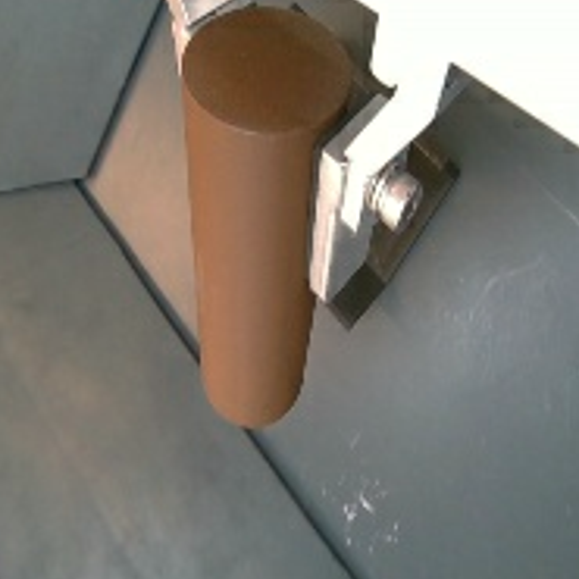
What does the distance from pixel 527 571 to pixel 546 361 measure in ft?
0.362

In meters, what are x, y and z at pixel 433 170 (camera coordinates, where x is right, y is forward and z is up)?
(0.097, 0.340, 0.060)

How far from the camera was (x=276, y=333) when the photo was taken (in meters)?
0.147

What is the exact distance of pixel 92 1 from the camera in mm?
411

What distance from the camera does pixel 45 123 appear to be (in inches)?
17.46

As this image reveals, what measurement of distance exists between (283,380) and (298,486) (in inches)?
10.37

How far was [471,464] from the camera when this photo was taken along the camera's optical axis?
35.1cm

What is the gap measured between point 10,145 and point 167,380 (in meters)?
0.227

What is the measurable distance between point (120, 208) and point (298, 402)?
22.3 cm

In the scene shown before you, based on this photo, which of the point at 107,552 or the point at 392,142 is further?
the point at 107,552

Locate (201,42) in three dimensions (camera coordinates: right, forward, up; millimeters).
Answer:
(-21, 118, 45)

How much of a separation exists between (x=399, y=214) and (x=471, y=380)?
0.876 feet

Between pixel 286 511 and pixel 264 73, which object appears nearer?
pixel 264 73

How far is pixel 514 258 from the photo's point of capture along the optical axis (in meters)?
0.333

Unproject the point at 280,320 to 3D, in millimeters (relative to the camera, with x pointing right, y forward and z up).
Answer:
(-3, 143, -7)

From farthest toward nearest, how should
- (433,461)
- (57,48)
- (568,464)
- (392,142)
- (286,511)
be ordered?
(57,48), (286,511), (433,461), (568,464), (392,142)

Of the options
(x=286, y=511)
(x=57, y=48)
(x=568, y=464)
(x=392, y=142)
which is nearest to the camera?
(x=392, y=142)

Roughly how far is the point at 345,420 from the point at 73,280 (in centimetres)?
26.4

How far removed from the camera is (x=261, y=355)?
0.152 m

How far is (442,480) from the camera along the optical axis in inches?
14.16

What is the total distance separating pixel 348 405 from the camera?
0.385m

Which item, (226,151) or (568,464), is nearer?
(226,151)

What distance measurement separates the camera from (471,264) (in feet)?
1.127
